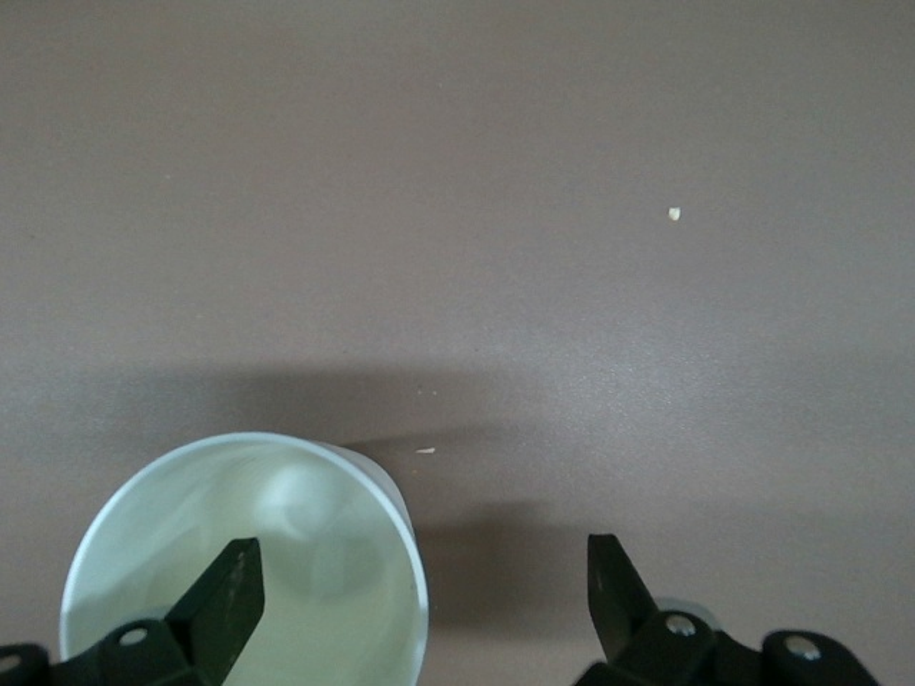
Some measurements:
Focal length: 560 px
(1) Based on the wrist camera, what up or down move of the end effector aligns it with the cup (m)? Roughly is fine.
Solution: 0.04 down
(2) The gripper must shift which way to line up with the cup, left or right?
Solution: left
